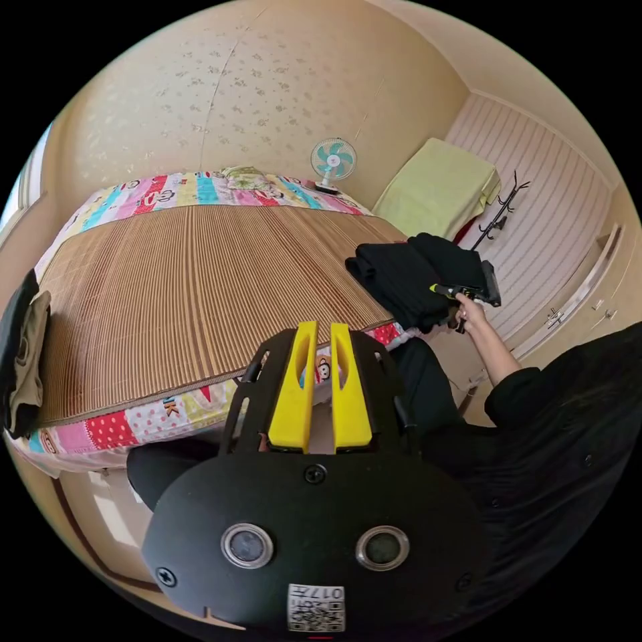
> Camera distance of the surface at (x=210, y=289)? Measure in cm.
41.5 cm, roughly.
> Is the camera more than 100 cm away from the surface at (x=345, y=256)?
No.
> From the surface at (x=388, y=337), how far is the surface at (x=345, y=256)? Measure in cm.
Estimated: 37.2 cm.
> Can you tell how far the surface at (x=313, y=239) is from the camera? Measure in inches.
Roughly 28.2 in.
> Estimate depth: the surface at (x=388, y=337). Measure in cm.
The camera is 53.1 cm from the surface at (x=388, y=337).
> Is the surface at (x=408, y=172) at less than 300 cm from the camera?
Yes.
